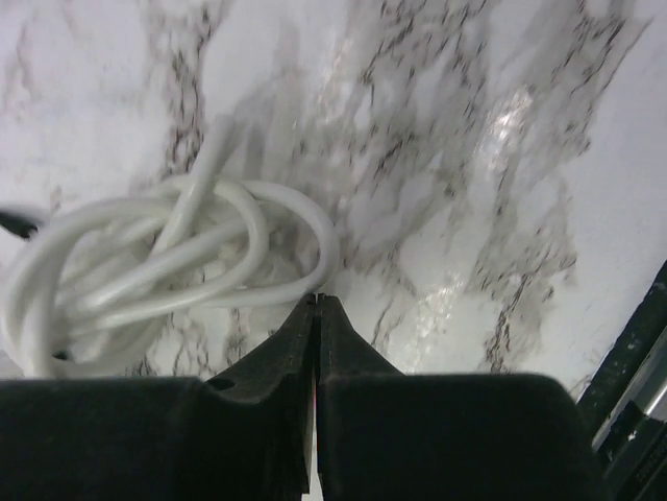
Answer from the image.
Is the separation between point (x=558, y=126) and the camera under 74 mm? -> No.
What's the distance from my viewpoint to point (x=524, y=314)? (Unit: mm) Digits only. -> 177
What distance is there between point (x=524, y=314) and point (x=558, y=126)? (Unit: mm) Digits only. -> 78
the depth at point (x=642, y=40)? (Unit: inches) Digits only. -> 5.6
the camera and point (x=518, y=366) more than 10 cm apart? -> Yes.
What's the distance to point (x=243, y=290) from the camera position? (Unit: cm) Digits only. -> 16.9
